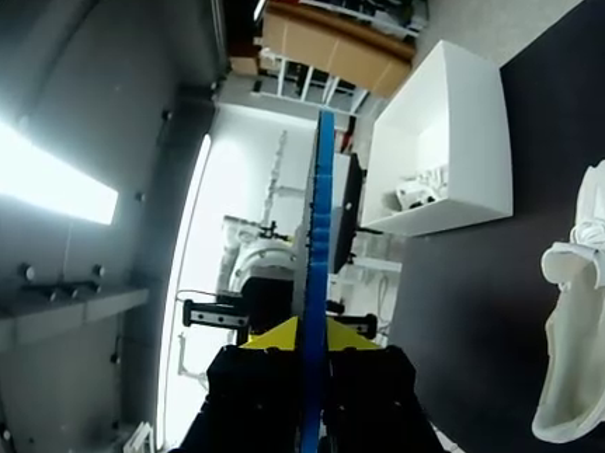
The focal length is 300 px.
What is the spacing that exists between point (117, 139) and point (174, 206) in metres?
1.688

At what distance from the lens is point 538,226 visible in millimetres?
327

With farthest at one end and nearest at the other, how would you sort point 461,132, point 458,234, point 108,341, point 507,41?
1. point 108,341
2. point 507,41
3. point 458,234
4. point 461,132

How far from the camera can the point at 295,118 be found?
5072 mm

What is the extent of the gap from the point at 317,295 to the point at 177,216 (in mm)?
5088

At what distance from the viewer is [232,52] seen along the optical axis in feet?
13.766

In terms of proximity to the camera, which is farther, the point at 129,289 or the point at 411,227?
the point at 129,289

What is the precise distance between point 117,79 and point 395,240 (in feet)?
11.861

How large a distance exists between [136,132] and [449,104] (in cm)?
443.0

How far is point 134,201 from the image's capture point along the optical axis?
164.18 inches

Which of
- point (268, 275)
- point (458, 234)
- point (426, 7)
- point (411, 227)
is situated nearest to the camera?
point (268, 275)

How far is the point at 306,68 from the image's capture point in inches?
168.71

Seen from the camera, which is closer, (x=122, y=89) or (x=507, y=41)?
(x=507, y=41)

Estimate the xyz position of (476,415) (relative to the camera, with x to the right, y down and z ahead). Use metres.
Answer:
(0.273, 0.310, 0.344)

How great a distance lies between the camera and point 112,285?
12.495 ft

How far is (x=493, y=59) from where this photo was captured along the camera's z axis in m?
1.422

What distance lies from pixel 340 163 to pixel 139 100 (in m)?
3.392

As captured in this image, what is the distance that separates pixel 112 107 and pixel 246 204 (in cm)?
267.2

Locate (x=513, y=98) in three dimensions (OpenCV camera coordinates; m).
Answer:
(0.372, -0.223, 0.393)

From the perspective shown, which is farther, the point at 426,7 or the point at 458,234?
the point at 426,7

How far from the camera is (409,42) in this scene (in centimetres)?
289.9

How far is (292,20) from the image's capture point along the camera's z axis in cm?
267.1

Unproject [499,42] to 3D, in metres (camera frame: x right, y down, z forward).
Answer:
(1.275, -1.188, 1.342)
